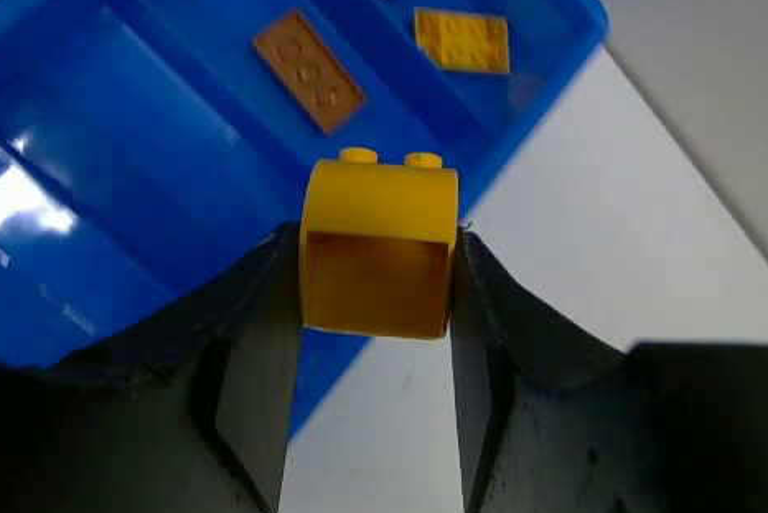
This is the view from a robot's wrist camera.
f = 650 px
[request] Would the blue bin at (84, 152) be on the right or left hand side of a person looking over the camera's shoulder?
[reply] left
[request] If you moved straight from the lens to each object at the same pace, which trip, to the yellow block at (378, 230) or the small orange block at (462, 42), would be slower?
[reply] the small orange block
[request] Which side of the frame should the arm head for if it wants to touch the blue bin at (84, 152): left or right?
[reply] left
